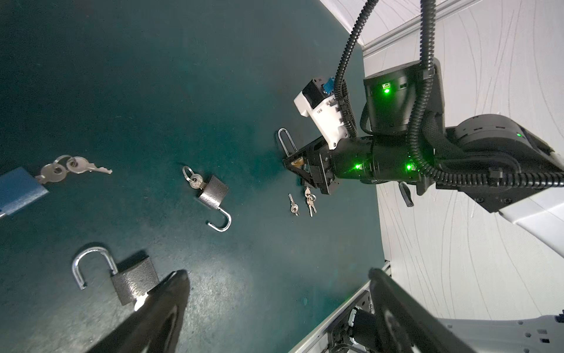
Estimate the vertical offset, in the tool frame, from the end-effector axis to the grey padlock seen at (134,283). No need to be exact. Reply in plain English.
Shift 8 centimeters down.
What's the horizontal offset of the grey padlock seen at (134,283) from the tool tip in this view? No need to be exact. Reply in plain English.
Looks like 13 centimeters to the left.
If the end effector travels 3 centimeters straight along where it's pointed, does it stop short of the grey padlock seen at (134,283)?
yes
